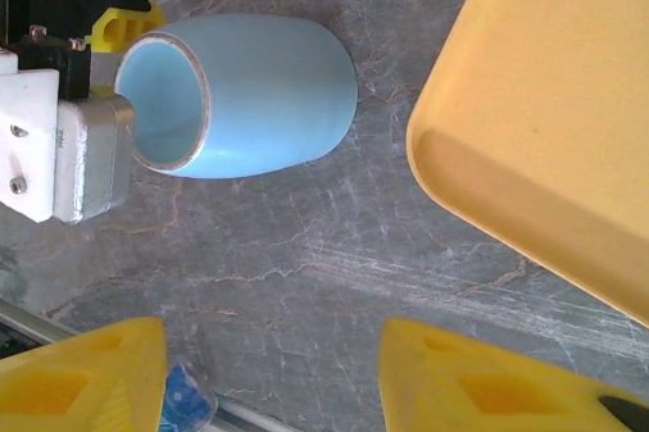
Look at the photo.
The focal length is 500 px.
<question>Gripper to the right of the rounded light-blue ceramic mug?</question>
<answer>Yes</answer>
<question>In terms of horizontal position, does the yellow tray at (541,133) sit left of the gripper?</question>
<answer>No</answer>
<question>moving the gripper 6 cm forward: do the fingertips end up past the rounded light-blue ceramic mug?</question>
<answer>No</answer>
